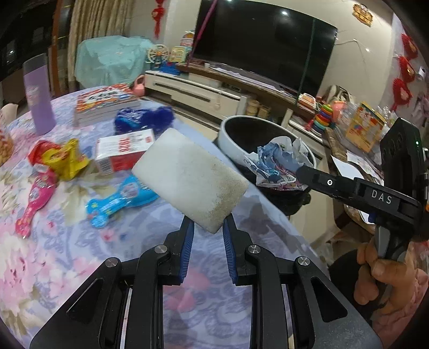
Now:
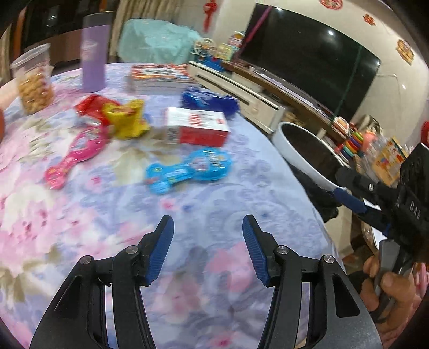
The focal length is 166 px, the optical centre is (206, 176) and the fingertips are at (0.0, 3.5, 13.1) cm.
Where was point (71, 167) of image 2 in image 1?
[32, 216]
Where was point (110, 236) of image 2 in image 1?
[68, 271]
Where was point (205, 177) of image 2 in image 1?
[138, 202]
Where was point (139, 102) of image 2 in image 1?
[72, 142]
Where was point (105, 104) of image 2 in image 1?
[46, 152]
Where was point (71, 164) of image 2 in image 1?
[32, 214]
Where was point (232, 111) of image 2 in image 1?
[166, 122]
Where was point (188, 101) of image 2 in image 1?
[120, 126]
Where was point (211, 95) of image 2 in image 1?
[142, 112]
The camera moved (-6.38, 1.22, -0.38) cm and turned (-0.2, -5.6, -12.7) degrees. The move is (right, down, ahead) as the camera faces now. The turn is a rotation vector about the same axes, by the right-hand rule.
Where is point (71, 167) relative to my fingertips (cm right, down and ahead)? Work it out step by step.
In image 1: (32, 216)
Lens distortion: too large to triangulate
Depth ≈ 14.2 cm
Right of the camera ≈ -15.4 cm
Down from the camera ≈ -1.1 cm
From the fingertips = (right, down, depth) - fingertips = (-15.4, -1.1, 14.2) - (0.0, 3.5, 13.1) = (-15.4, -4.6, 1.1) cm
Would closing now pinch that exact spot? no
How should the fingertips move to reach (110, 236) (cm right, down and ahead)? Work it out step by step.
In image 1: (68, 271)
Lens distortion: too large to triangulate
Depth ≈ 12.2 cm
Right of the camera ≈ -8.4 cm
Down from the camera ≈ 5.2 cm
From the fingertips = (right, down, depth) - fingertips = (-8.4, 5.2, 12.2) - (0.0, 3.5, 13.1) = (-8.4, 1.7, -0.9) cm
Would closing now pinch that exact spot? no
